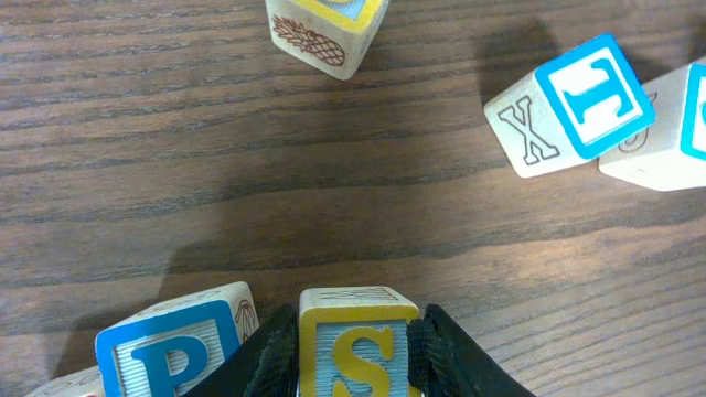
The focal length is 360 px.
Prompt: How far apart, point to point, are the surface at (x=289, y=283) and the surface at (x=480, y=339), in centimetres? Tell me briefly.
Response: The distance separating the surface at (x=289, y=283) and the surface at (x=480, y=339) is roughly 6.8 centimetres.

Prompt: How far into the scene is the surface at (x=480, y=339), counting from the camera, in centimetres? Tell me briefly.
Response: Seen from the camera, the surface at (x=480, y=339) lies at a depth of 12.2 centimetres.

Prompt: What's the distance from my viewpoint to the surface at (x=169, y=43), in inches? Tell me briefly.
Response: The depth of the surface at (x=169, y=43) is 4.6 inches.

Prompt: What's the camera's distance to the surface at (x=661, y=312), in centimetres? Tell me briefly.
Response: Along the camera's viewing axis, the surface at (x=661, y=312) is 13.3 centimetres out.

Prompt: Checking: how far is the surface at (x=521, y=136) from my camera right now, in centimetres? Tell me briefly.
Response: The camera is separated from the surface at (x=521, y=136) by 11.7 centimetres.

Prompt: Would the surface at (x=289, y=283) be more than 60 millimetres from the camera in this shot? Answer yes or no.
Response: yes

